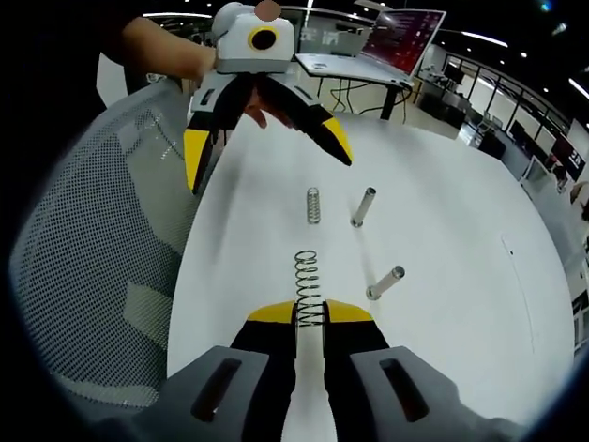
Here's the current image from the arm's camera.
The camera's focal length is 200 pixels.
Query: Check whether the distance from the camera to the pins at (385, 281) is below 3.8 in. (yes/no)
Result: no
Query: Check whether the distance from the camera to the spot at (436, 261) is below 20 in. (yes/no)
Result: yes
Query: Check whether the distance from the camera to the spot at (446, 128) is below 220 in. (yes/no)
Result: yes
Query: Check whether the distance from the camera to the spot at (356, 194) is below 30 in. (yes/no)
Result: yes
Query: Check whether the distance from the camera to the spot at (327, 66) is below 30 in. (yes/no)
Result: yes
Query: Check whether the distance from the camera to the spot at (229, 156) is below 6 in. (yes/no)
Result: no
